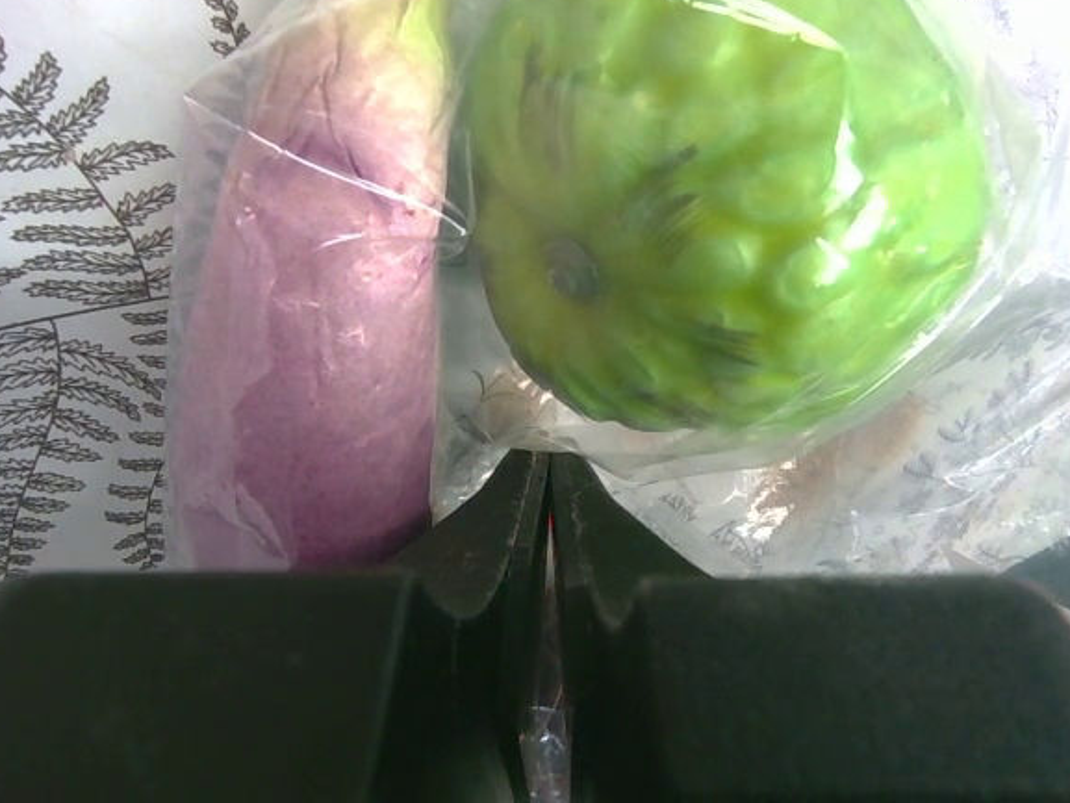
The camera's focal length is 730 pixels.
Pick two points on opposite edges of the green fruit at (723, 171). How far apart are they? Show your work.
Physical span ≈ 6.9 cm
Opposite edges: (473, 171), (989, 171)
Apparent span = 989 - 473 = 516 px
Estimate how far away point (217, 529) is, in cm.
9.7
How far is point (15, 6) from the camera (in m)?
0.089
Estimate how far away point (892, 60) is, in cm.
8.7
